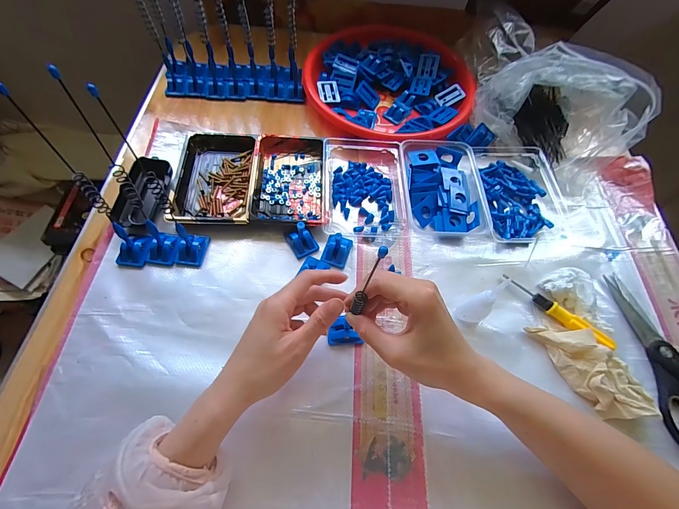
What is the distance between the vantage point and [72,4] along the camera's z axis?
1066 millimetres

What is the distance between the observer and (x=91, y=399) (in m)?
0.330

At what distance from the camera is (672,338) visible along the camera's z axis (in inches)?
16.08

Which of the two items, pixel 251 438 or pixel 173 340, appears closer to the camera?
pixel 251 438

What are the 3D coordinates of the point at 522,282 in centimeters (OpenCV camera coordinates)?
(24.6, 3.8, 42.5)

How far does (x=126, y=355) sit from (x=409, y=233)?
1.239 ft

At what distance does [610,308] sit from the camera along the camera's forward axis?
16.56 inches

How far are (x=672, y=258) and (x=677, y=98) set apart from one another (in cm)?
105.3

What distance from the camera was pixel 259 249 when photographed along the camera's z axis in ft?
1.405

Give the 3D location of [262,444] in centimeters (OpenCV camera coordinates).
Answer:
(-7.7, 19.2, 31.8)

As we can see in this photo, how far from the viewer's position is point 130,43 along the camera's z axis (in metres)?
1.221

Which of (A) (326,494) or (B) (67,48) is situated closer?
(A) (326,494)

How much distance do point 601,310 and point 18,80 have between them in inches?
65.41

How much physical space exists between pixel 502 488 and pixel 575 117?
555 millimetres

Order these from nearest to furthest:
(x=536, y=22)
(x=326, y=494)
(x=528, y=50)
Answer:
(x=326, y=494) → (x=528, y=50) → (x=536, y=22)

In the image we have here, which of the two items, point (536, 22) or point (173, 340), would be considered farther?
point (536, 22)

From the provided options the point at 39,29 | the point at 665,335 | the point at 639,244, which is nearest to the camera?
the point at 665,335

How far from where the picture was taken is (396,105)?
55.7 centimetres

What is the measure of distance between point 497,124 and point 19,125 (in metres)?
1.246

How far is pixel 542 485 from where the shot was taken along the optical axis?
12.54 inches

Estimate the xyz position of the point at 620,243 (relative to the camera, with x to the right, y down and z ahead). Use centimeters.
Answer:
(42.2, -1.7, 47.5)

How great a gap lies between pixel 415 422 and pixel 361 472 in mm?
74

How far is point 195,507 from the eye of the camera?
237 mm
